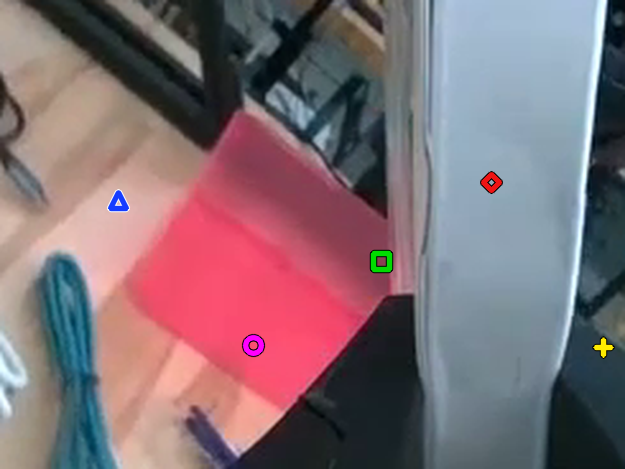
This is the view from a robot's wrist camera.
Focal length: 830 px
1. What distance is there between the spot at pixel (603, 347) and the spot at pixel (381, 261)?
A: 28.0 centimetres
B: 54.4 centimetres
B
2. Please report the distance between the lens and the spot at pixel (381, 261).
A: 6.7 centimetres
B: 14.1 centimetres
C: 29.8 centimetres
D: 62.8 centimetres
D
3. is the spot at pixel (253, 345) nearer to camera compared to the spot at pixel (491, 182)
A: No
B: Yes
A
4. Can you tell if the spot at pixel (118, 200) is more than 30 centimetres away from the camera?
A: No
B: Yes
B
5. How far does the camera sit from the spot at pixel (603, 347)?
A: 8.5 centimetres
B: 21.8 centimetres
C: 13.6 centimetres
A
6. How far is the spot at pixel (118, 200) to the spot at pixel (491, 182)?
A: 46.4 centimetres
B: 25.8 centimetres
A
